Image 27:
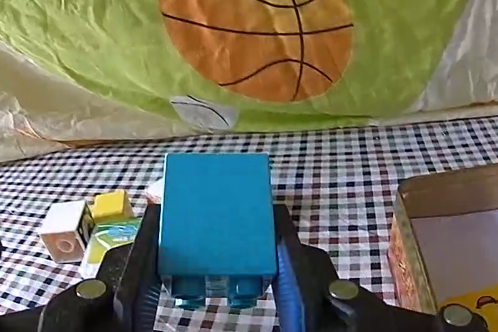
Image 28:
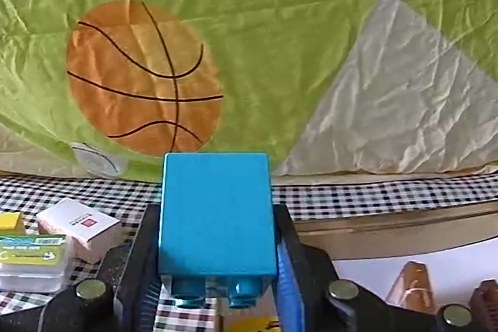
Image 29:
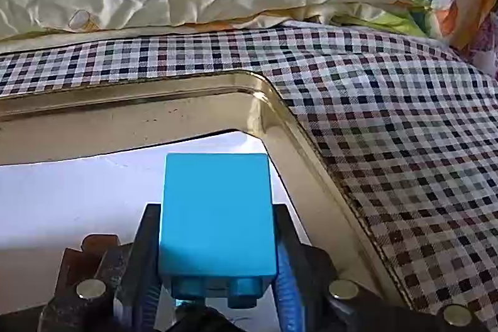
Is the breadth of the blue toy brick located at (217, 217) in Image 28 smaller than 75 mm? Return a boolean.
True
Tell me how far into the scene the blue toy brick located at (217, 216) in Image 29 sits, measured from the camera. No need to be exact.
Roughly 104 mm from the viewpoint.
